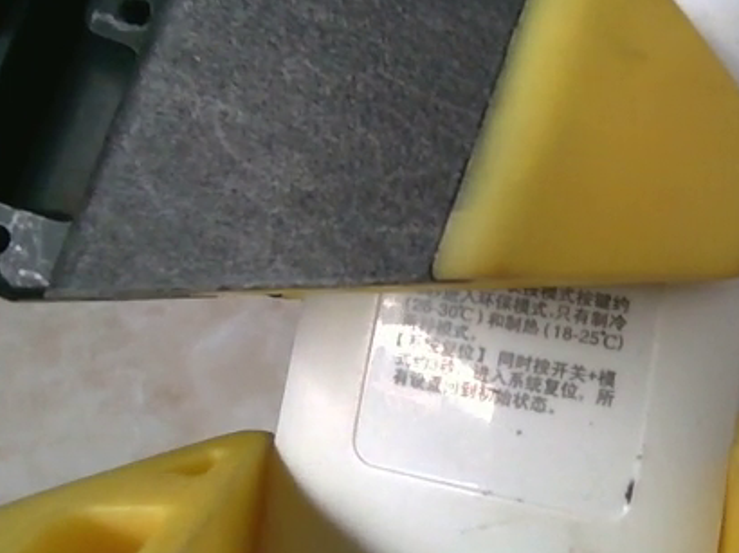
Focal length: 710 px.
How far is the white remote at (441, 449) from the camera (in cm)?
7.9
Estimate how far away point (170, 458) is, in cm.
8.0
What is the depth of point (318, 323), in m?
0.082
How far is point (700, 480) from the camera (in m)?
0.075
